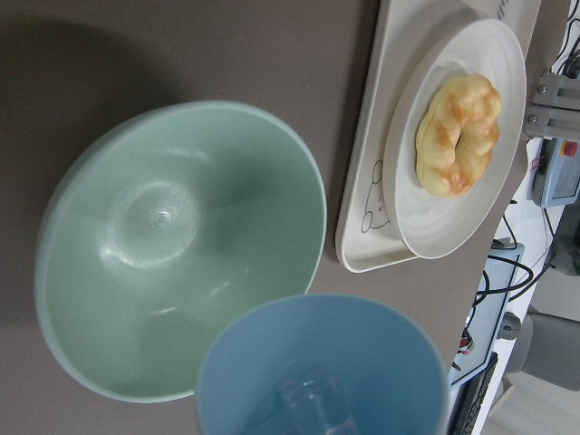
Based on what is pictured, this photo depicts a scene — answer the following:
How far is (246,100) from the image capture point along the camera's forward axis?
230mm

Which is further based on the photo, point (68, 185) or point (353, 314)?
point (353, 314)

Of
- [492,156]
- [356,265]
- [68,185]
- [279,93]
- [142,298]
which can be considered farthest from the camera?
[492,156]

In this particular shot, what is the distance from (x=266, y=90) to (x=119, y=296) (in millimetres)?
135

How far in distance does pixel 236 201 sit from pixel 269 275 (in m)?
0.045

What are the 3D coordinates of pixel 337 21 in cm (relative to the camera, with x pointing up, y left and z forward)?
(12.0, -2.8, 25.4)

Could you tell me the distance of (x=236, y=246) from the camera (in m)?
0.241

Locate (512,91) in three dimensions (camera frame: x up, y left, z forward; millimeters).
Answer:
(120, -206, 390)

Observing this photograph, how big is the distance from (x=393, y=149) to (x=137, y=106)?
6.95 inches

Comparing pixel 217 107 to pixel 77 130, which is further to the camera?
pixel 77 130

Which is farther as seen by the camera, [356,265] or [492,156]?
[492,156]

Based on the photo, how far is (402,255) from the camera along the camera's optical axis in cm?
38.6

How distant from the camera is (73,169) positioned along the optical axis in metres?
0.145

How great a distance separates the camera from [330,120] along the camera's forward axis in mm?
277

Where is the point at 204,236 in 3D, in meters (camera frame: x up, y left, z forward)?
(-0.009, 0.047, 0.231)

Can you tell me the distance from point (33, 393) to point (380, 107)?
0.887 feet

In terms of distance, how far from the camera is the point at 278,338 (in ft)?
0.563

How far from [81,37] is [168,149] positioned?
5.6cm

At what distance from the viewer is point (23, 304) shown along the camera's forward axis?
0.188 meters

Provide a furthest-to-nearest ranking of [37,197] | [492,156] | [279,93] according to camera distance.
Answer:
[492,156]
[279,93]
[37,197]

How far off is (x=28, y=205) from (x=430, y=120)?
0.274 m

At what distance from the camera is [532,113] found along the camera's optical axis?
1.534 feet

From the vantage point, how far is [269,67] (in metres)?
0.233
